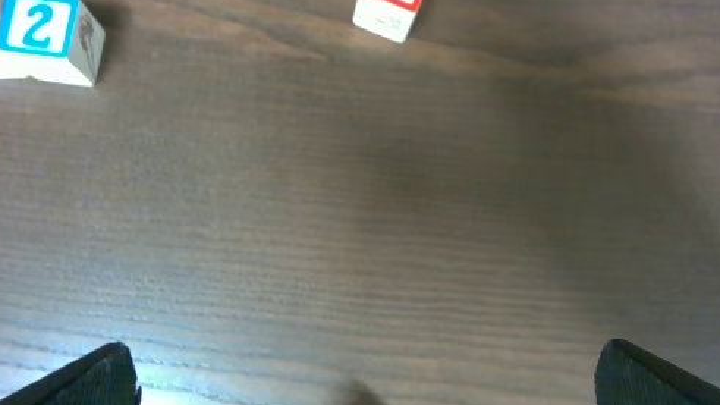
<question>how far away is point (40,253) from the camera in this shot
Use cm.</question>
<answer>The z-distance from the camera to point (40,253) is 21.8 centimetres.</answer>
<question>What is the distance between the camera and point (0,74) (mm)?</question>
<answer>Along the camera's viewing axis, point (0,74) is 222 millimetres out.</answer>
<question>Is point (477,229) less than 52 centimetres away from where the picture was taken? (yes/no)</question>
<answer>Yes.</answer>
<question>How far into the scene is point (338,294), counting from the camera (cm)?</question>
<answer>Point (338,294) is at a depth of 23.1 centimetres.</answer>
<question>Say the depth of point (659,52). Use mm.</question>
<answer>The range from the camera to point (659,52) is 274 millimetres.</answer>
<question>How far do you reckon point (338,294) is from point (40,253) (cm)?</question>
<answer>The estimated distance from point (40,253) to point (338,294) is 13.9 centimetres.</answer>
